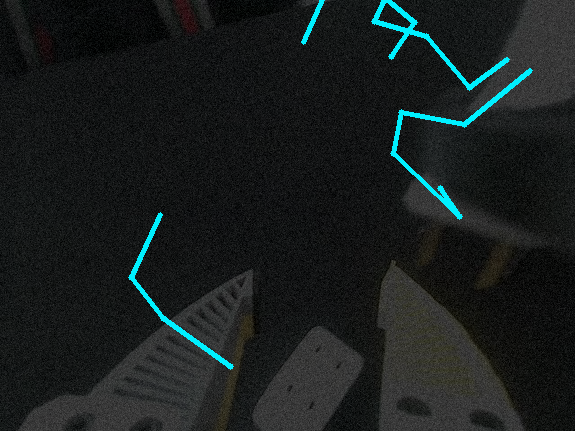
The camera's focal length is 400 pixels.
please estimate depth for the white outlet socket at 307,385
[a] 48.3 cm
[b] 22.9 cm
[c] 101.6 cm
b
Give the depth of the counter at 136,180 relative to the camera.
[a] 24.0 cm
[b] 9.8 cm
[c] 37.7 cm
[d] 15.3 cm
c
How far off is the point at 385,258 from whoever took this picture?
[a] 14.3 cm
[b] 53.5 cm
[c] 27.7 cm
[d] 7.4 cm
c
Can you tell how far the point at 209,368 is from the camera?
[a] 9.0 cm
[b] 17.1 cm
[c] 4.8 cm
a
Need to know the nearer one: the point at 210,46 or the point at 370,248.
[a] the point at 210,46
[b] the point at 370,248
b
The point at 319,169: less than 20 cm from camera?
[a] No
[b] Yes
a
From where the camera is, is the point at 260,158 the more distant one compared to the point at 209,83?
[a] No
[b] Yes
a
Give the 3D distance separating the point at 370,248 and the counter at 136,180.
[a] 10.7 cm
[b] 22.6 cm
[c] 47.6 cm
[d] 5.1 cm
b
